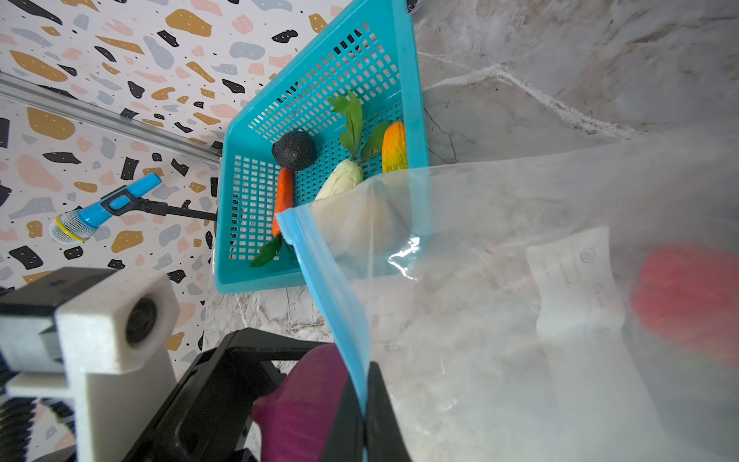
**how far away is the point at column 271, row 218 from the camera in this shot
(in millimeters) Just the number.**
455

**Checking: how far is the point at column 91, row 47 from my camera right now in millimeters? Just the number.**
427

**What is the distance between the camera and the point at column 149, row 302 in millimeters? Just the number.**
115

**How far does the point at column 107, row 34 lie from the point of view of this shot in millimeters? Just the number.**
406

